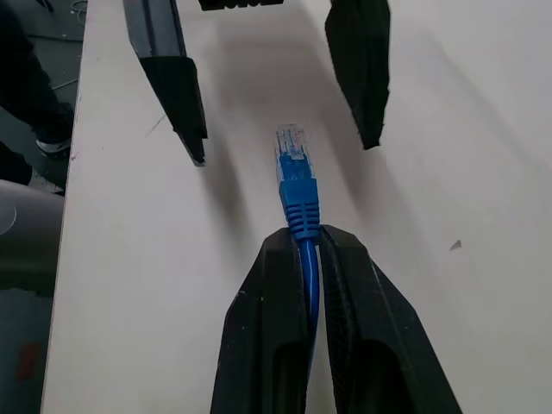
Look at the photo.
- I need the actual distance from the spot at (292, 168) to the spot at (210, 197), not the on-screen one. I need it in inches.
= 2.4
- Report the depth value at the spot at (406, 194). I need it in inches.
= 6.3
- Find the depth of the spot at (356, 117). I need it in inches.
= 5.0
- Distance, the spot at (179, 242) to the spot at (162, 246), in inches?
= 0.3
- How far away from the viewer does the spot at (164, 272) sit, in inches?
= 5.4
- Can you tell me which is farther away, the spot at (292, 168) or the spot at (162, 246)?
= spot at (162, 246)
